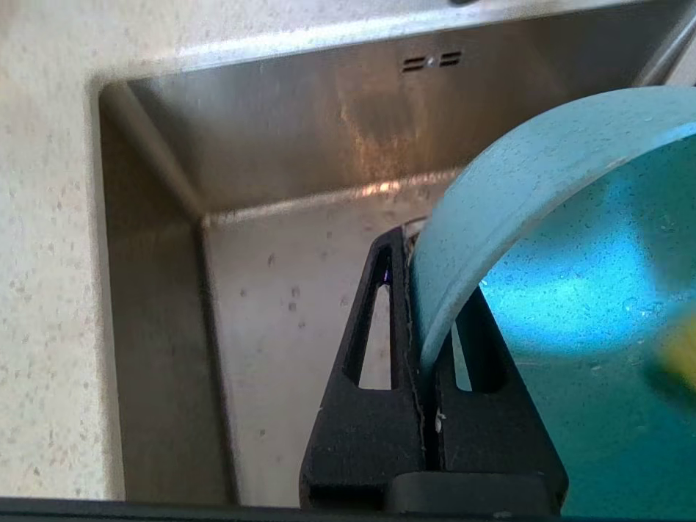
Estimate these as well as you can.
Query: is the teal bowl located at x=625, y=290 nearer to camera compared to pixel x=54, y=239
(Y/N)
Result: Y
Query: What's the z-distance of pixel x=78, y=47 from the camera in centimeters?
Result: ~33.2 centimeters
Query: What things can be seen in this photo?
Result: A sink, a countertop, a blue bowl, a black gripper and something yellow
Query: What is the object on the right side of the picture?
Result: It is a light blue bowl with water droplets on it.
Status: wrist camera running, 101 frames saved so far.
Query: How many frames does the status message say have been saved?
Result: 101 frames
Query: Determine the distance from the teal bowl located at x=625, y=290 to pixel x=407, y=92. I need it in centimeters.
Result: ~30.0 centimeters
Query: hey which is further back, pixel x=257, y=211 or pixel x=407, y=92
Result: pixel x=257, y=211
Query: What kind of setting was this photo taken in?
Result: At a sink set into a countertop
